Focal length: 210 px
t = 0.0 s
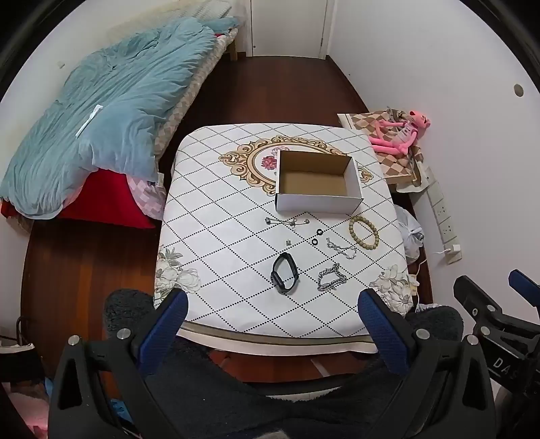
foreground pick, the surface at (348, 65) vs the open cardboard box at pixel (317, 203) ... the open cardboard box at pixel (317, 203)
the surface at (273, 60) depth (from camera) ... 173.5 cm
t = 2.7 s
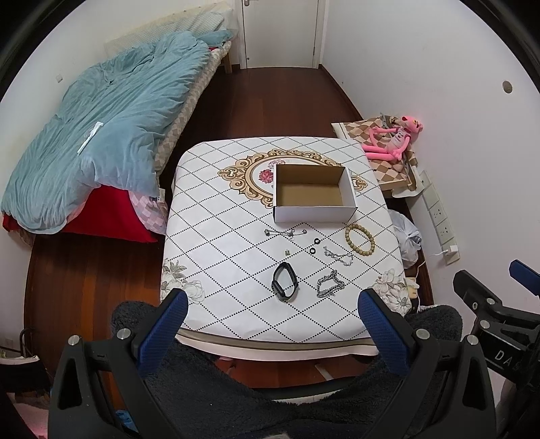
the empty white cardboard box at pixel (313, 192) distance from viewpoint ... 51.5 cm
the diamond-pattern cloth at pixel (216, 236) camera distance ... 46.4 cm
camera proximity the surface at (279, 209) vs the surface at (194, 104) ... the surface at (279, 209)
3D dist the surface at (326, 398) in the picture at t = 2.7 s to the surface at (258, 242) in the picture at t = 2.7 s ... 37.0 cm
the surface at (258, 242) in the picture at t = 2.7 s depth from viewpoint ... 45.8 cm
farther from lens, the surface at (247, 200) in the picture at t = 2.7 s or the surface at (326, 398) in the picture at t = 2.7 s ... the surface at (247, 200) in the picture at t = 2.7 s
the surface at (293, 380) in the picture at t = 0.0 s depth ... 67.1 cm
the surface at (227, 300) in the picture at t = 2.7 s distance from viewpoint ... 40.1 cm
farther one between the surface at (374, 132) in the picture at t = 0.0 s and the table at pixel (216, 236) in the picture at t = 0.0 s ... the surface at (374, 132) in the picture at t = 0.0 s
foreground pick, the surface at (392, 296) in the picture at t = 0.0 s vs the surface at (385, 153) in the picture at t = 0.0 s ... the surface at (392, 296) in the picture at t = 0.0 s
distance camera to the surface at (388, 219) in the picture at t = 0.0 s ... 45.4 cm
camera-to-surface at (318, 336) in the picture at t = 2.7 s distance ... 36.7 cm
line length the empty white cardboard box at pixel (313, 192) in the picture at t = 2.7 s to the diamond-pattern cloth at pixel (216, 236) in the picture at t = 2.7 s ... 26.4 cm
